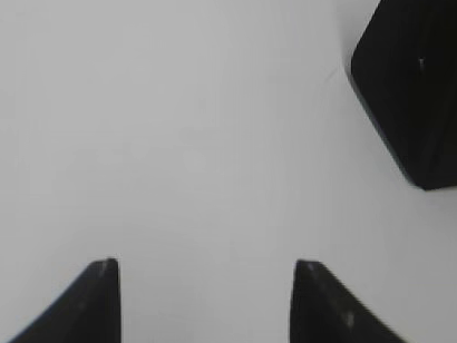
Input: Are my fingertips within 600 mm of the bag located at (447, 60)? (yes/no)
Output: yes
